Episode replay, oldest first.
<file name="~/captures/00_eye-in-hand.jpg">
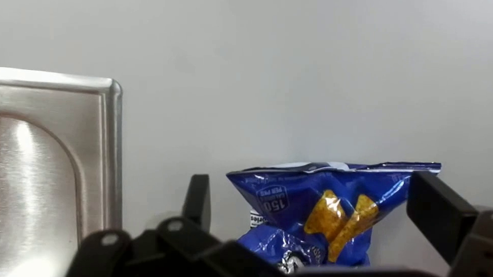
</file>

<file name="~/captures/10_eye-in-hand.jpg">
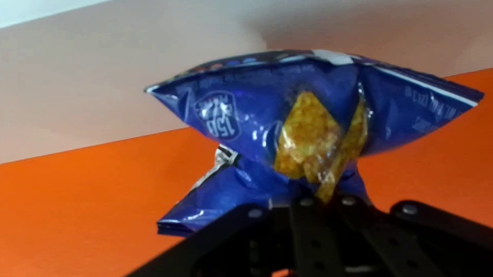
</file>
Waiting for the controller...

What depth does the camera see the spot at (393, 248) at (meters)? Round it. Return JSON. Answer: {"answer_m": 0.10}
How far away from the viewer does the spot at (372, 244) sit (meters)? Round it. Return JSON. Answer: {"answer_m": 0.10}
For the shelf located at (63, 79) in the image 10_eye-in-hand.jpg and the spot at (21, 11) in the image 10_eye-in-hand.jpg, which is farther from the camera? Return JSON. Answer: {"answer": "shelf located at (63, 79) in the image 10_eye-in-hand.jpg"}
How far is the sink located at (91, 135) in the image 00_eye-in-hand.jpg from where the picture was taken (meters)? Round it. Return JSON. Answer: {"answer_m": 0.26}
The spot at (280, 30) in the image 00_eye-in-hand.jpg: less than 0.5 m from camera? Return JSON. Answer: {"answer": true}
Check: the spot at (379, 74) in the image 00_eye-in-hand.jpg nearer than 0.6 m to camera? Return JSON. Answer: {"answer": true}
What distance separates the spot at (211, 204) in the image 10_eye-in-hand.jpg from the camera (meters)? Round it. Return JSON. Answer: {"answer_m": 0.16}
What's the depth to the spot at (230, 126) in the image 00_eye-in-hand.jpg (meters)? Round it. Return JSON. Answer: {"answer_m": 0.27}
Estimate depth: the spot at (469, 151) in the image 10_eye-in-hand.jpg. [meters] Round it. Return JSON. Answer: {"answer_m": 0.27}
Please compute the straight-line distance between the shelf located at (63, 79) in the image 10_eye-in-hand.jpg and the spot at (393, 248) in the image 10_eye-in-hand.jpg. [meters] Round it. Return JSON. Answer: {"answer_m": 0.18}
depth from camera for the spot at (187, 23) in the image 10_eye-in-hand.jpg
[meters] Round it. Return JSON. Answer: {"answer_m": 0.17}
